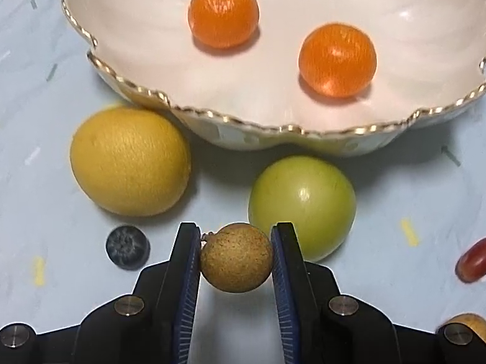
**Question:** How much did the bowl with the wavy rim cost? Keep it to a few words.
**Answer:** Can't tell from the photo.

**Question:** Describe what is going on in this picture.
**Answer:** A gripper with dark fingers is holding a small round tan item above a pale blue patterned surface. Around it are several fruits, including a yellow citrus and a green apple. Behind them is a white bowl with a scalloped, gold-colored rim that holds two small orange fruits.

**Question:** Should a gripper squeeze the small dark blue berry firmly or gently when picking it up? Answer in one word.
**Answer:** Gently

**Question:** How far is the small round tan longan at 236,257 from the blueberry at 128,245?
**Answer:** I get 8.9 cm.

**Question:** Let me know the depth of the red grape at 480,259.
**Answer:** Its depth is about 15.4 cm.

